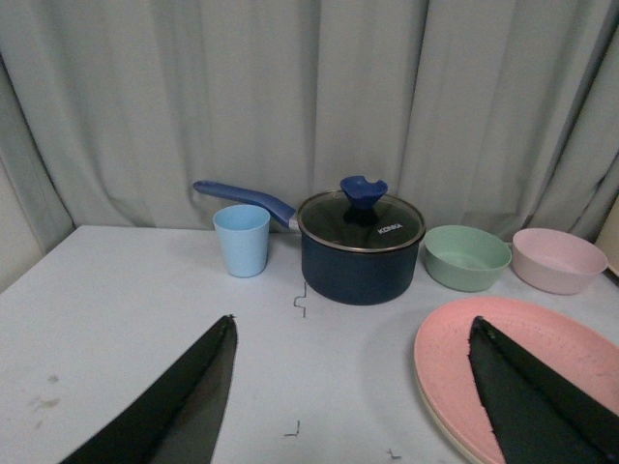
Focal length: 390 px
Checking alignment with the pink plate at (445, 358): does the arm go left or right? Right.
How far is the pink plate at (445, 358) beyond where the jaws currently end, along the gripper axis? Approximately 21.5 centimeters.
